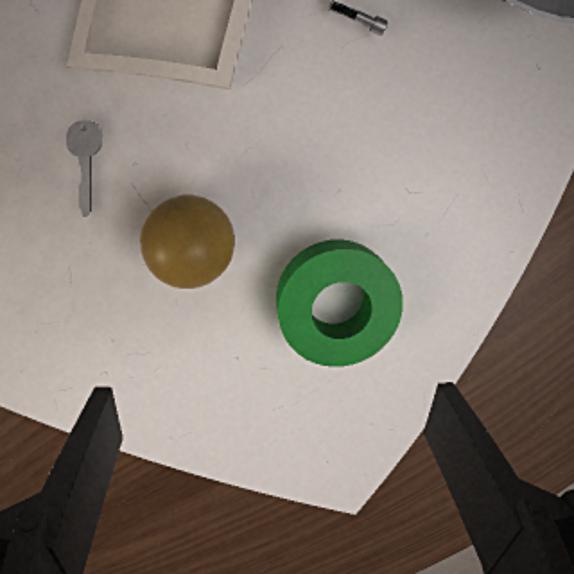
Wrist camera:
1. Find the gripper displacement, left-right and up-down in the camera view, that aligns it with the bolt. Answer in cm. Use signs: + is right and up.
(4.6, 13.4)
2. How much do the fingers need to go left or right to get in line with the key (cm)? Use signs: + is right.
-8.9
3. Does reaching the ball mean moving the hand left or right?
left
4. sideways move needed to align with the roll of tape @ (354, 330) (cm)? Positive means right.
5.0
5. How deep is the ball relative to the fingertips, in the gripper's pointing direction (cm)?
7.6
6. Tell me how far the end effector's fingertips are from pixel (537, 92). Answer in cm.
22.7
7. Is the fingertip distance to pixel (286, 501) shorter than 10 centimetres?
No
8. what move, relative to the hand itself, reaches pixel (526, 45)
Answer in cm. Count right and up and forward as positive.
(14.5, 14.2, 12.2)
